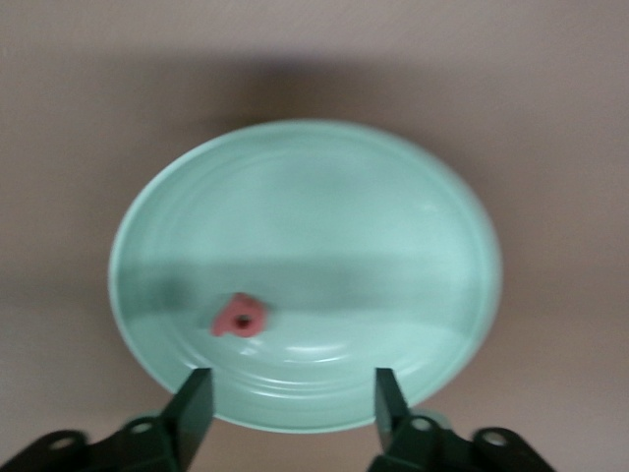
The off-center distance of the round mint-green plate located at column 335, row 221 from the gripper centerline is 2 centimetres right.
The photo places the round mint-green plate located at column 335, row 221 at a depth of 20 centimetres.
For the arm to point straight at the round mint-green plate located at column 335, row 221, its up/down shift in the gripper's own frame is 7 centimetres up.
